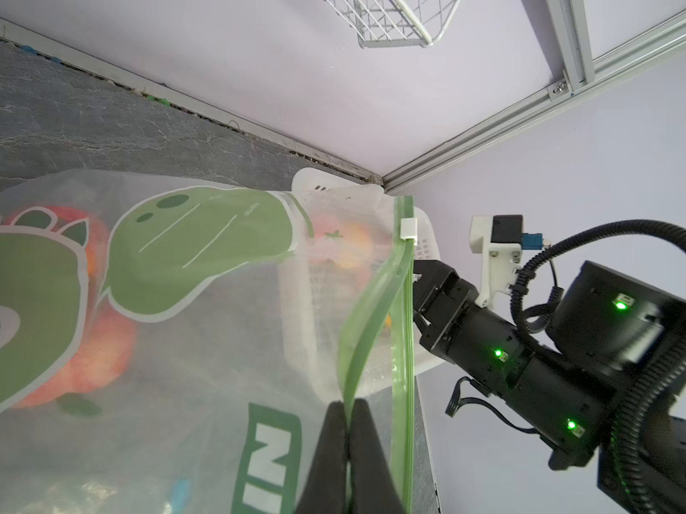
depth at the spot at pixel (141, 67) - 353 mm
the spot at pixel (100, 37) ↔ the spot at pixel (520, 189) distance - 662 mm
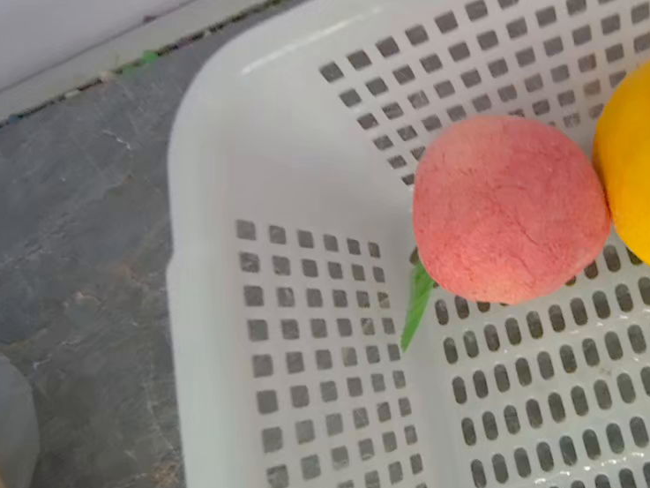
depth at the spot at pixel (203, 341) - 188 mm
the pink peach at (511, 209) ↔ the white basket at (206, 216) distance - 95 mm
